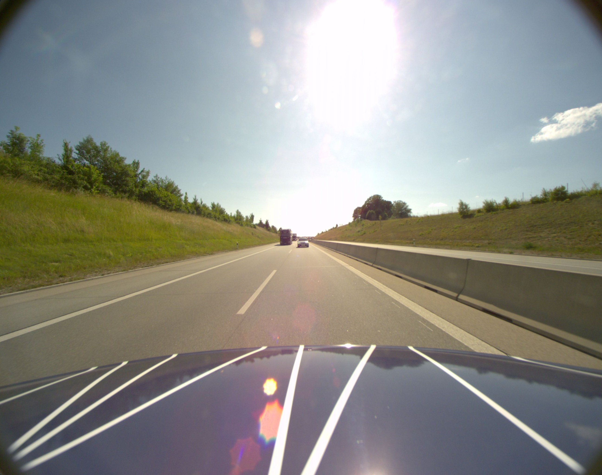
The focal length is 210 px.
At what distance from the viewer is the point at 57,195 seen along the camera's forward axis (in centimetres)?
1717

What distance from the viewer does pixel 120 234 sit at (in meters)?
16.4

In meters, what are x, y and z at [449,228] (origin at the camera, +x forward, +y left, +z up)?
(34.35, -23.91, 1.81)

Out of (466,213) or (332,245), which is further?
(466,213)

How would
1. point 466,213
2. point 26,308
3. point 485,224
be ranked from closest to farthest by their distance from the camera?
point 26,308
point 485,224
point 466,213

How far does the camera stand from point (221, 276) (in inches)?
386

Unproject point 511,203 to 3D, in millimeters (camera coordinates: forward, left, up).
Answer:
(29380, -29123, 5036)

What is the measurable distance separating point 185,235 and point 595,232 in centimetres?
3668

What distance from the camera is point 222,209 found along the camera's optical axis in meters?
61.3

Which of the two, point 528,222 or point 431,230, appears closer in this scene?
point 528,222

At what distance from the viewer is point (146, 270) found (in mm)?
12370

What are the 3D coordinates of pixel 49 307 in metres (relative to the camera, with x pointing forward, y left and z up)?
(5.75, 6.86, -1.83)

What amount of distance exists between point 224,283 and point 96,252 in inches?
397

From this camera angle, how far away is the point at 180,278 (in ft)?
31.2

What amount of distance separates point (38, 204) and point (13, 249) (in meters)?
6.79

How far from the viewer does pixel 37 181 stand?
16546 mm

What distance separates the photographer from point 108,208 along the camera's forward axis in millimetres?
19271

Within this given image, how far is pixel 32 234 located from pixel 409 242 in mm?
42725

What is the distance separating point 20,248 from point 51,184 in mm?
12350

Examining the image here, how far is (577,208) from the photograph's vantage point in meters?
20.7

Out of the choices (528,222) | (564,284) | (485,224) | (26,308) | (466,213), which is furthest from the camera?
(466,213)

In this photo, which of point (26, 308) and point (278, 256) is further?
point (278, 256)

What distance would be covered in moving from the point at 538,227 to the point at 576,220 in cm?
242
